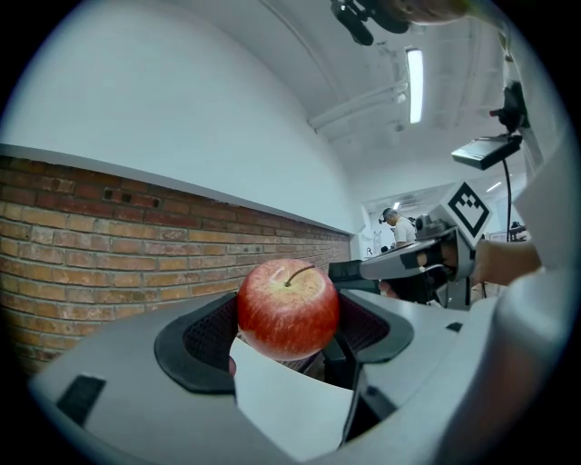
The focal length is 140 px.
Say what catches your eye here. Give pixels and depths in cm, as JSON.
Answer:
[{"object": "apple", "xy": [289, 310], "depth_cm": 6.6}]

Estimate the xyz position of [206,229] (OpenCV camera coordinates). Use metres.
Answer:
(-0.372, -0.003, 0.561)

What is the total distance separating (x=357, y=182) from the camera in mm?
2832

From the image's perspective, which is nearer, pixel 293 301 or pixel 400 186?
pixel 293 301

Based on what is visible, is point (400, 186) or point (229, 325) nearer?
point (229, 325)

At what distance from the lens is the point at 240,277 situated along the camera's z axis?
0.659m

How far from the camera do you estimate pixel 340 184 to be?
7.253ft

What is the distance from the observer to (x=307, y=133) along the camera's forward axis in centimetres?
138.5

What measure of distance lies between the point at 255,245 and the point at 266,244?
3.40 inches

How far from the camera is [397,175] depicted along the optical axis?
2.352 metres

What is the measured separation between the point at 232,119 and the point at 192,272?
76.2 centimetres

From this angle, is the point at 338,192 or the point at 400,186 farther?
the point at 400,186

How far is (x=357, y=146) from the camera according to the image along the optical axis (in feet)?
7.841

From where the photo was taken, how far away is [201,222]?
21.39 inches

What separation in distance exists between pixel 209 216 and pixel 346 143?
9.143 feet

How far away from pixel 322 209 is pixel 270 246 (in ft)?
2.380

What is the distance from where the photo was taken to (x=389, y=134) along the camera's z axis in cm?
203.2

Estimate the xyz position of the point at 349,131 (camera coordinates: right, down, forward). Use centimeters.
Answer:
(104.3, -173.4, 198.3)
